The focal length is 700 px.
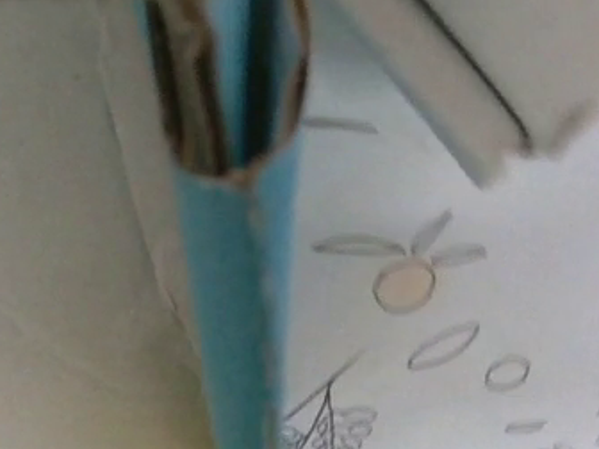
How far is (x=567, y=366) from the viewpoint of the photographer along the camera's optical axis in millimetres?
105

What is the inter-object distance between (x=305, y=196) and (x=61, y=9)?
1.46 inches

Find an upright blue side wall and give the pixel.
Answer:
(236, 293)

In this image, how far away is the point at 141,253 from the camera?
0.305 feet

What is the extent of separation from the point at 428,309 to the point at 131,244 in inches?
1.66

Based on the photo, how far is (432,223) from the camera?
93 mm

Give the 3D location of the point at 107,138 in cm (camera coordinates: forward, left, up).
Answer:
(8.5, 2.4, 1.1)

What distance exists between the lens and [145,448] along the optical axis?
111mm

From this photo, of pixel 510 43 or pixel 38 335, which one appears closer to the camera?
pixel 510 43

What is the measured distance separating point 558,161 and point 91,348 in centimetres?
6.9

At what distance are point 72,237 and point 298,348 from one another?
0.036 m

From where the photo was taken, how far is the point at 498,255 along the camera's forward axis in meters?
0.096

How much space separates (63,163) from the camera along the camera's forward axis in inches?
3.39

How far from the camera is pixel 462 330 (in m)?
0.101

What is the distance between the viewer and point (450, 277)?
0.097 metres

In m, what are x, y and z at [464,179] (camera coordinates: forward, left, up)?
(0.090, -0.021, 0.006)

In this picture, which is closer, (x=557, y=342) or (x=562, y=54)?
(x=562, y=54)
